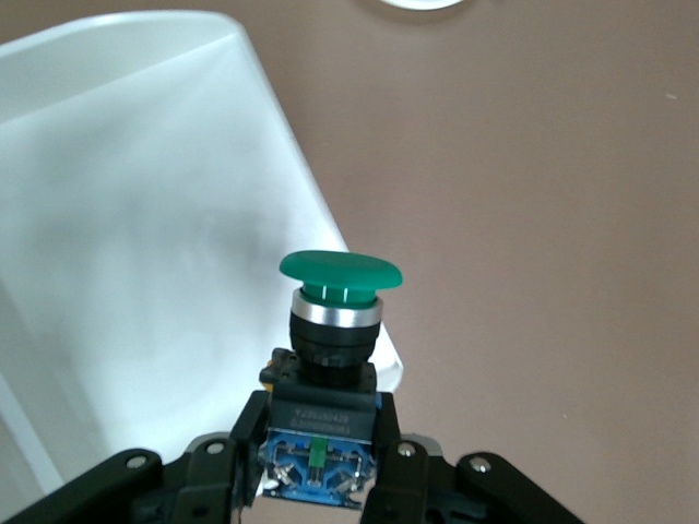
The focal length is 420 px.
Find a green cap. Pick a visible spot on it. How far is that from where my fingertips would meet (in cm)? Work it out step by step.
Where the fingertips would meet: at (324, 417), depth ≈ 16.4 cm
Green cap: at (339, 278), depth ≈ 12.2 cm
Forward = object depth − fingertip depth = 12.2 − 16.4 = -4.2 cm
Right of the fingertips ≈ 0.7 cm
Down from the fingertips ≈ -5.5 cm
Total distance = √(forward² + right² + down²) = √((-4.2)² + 0.7² + (-5.5)²) = 7.0 cm
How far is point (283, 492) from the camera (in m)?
0.13
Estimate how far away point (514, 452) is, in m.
0.39
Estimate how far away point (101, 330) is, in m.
0.29
